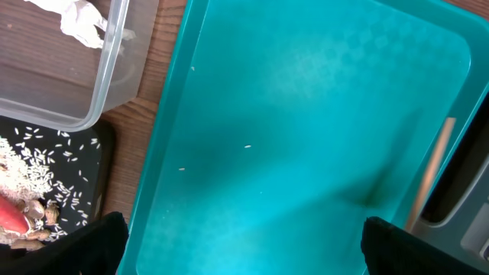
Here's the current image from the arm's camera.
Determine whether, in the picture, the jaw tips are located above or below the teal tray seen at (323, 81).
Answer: below
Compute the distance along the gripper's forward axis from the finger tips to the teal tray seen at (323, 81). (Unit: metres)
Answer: 0.181
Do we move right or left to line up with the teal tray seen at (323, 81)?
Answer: right
